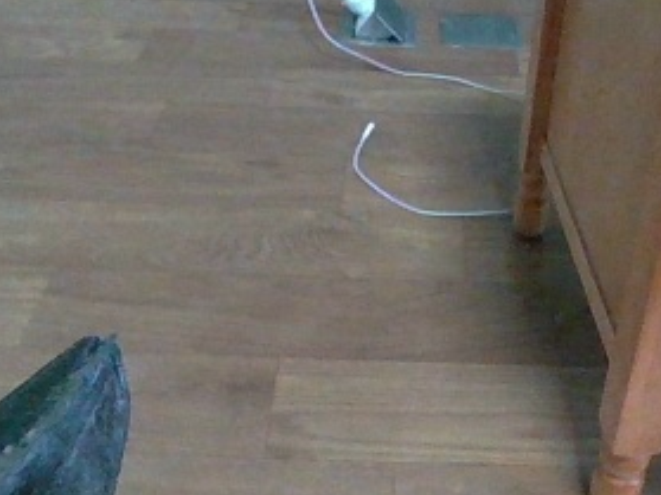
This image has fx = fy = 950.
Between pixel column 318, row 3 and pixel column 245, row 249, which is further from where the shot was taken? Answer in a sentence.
For pixel column 245, row 249 versus pixel column 318, row 3, the deeper object is pixel column 318, row 3.
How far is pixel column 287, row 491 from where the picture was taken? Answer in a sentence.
Relative to the camera, pixel column 287, row 491 sits at a depth of 0.750 meters.
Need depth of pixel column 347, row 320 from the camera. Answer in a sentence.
The estimated depth of pixel column 347, row 320 from the camera is 0.908 meters.
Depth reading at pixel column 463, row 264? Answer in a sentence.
The distance from the camera to pixel column 463, row 264 is 0.969 meters.
